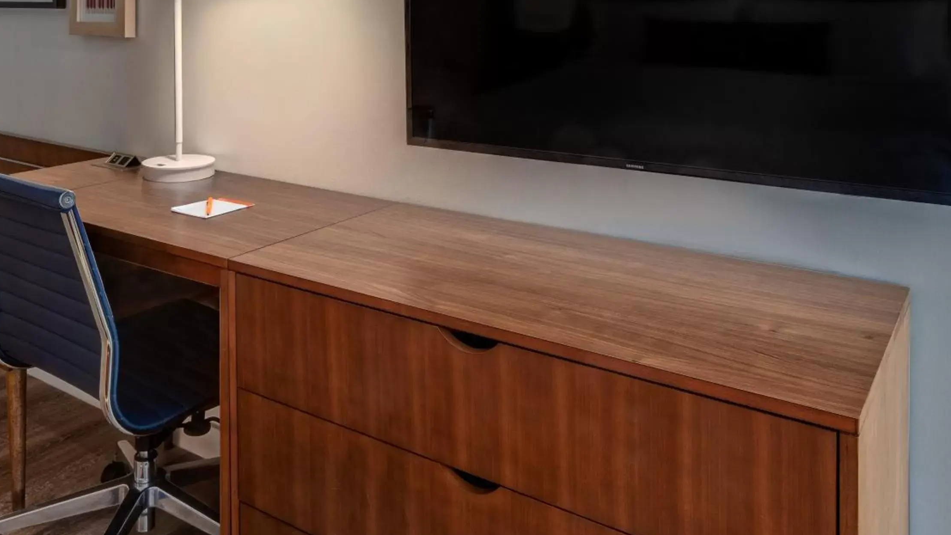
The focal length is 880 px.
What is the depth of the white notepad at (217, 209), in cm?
187.5
